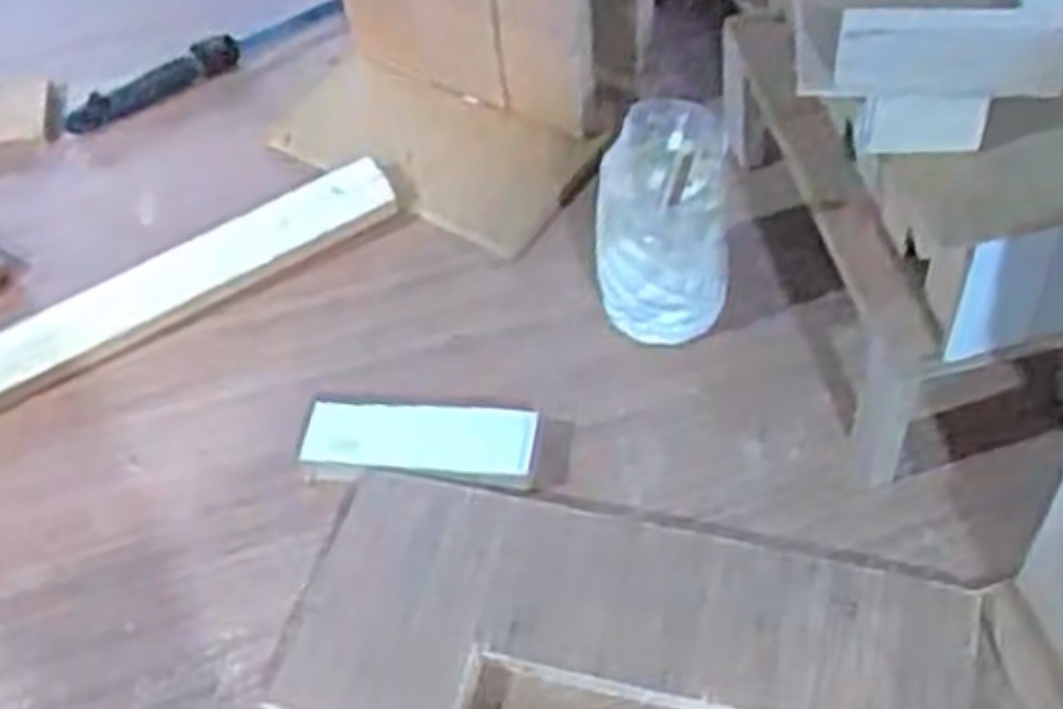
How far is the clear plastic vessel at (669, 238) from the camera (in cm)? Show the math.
Edge pixels: (664, 98), (664, 348)
True span ≈ 12.4 cm
Span in the image = 348 − 98 = 250 px
Focal length ≈ 1300 px
Distance = focal length × true span / span in the image = 1300 × 12.4 / 250 = 64.5 cm
